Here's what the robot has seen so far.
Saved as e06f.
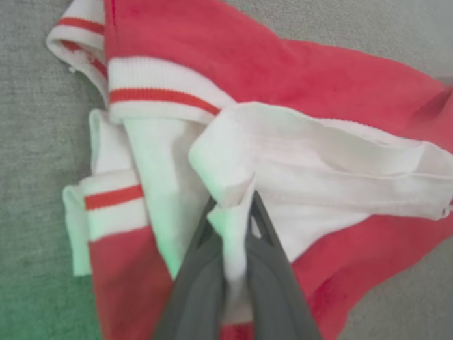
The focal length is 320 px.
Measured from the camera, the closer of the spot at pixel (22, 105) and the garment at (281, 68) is the spot at pixel (22, 105).
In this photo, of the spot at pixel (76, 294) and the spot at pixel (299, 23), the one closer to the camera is the spot at pixel (76, 294).
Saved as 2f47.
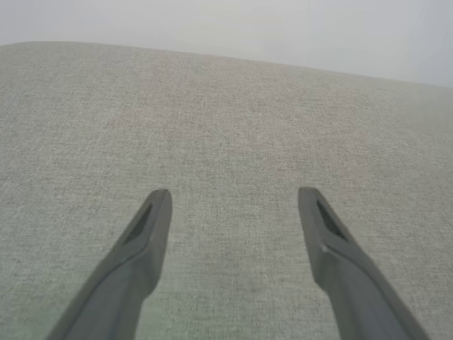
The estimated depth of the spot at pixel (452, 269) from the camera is 0.18 meters.
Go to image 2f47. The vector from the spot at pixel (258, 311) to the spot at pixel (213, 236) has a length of 0.05 meters.
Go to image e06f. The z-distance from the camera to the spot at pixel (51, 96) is 0.11 meters.
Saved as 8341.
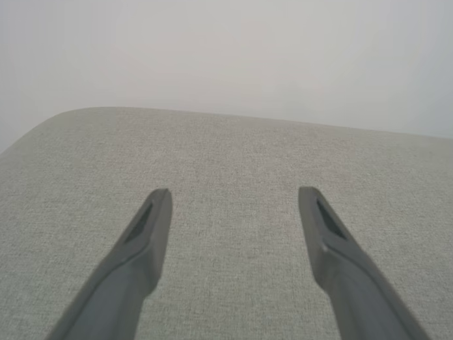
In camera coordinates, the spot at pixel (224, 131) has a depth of 0.42 meters.
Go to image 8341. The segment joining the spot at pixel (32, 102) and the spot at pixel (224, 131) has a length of 0.49 meters.
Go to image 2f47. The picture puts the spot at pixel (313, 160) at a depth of 0.23 meters.
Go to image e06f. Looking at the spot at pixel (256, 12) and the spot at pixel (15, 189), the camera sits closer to the spot at pixel (15, 189).
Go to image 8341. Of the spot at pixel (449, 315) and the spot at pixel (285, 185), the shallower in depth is the spot at pixel (449, 315).
